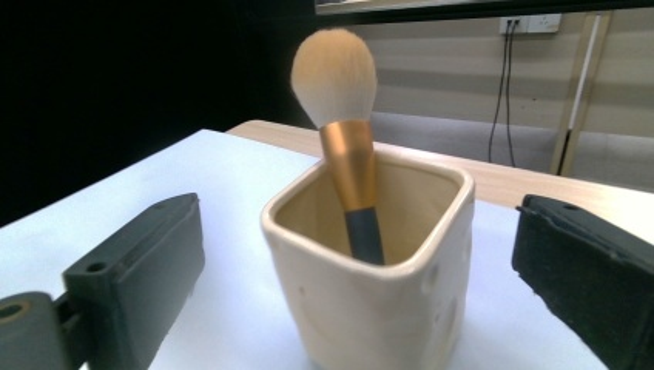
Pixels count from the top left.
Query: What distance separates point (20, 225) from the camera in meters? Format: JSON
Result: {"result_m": 0.396}
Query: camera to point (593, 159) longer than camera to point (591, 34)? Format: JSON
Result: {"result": true}
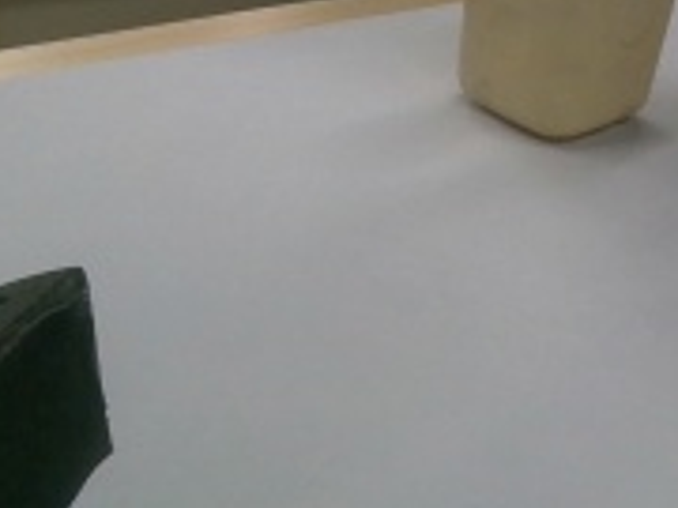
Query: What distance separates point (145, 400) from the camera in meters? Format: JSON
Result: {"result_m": 0.239}
